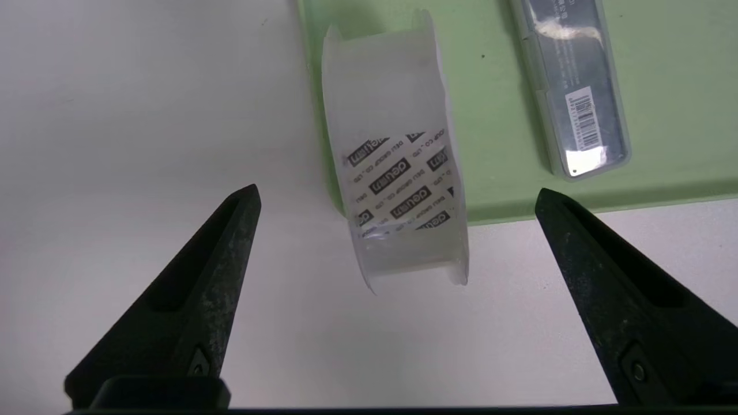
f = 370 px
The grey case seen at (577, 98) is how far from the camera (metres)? approximately 0.178m
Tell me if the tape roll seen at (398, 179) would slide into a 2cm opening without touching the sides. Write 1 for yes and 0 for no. 0
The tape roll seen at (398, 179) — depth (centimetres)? approximately 10.9cm
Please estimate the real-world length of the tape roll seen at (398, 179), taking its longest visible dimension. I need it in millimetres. approximately 78mm
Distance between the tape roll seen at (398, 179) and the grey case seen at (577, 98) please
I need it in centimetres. approximately 12.4cm
